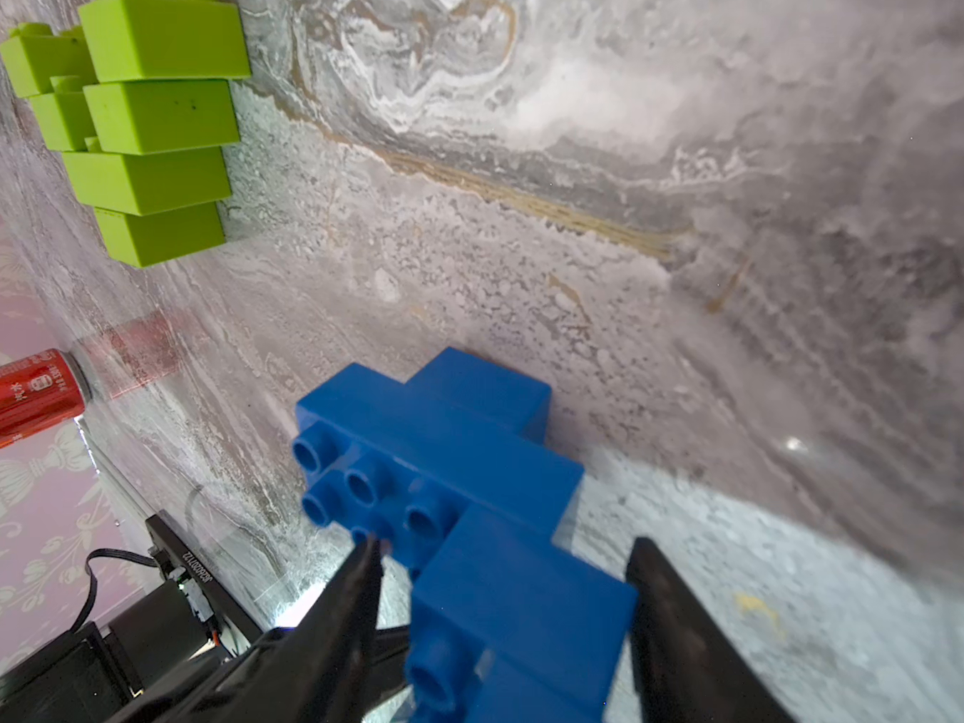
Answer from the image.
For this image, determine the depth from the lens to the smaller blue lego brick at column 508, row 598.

3.0 inches, roughly.

